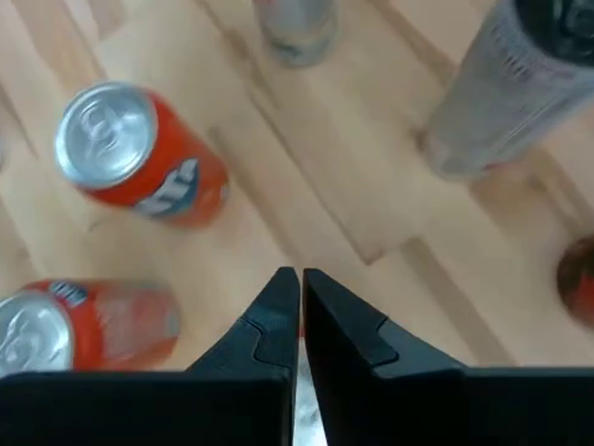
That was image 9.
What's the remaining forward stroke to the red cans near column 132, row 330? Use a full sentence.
Measured along the approach axis, the fingertips are short of the red cans near column 132, row 330 by 9.4 centimeters.
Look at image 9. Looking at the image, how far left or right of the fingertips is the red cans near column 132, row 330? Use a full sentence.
With respect to the gripper tips, the lateral displacement of the red cans near column 132, row 330 is 8.7 centimeters left.
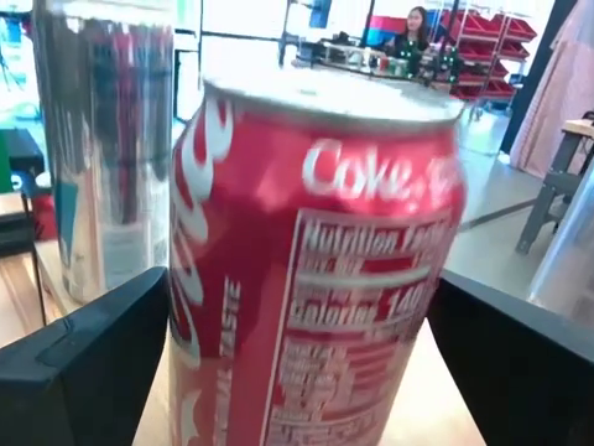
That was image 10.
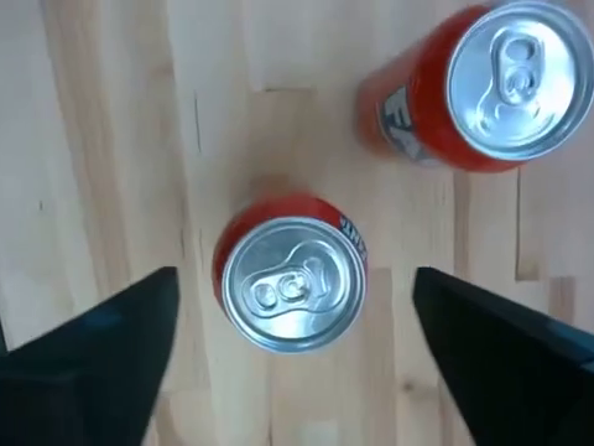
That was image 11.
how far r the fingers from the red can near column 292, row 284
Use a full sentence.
From the end effector fingertips to the red can near column 292, row 284 it is 4.5 centimeters.
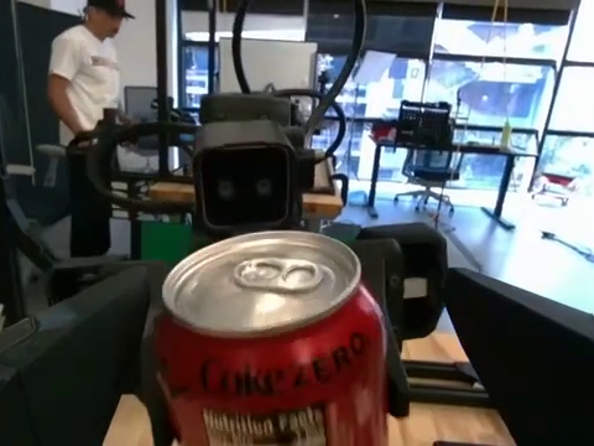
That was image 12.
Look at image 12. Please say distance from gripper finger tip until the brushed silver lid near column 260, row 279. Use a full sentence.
The distance from the fingertips to the brushed silver lid near column 260, row 279 is 1.3 centimeters.
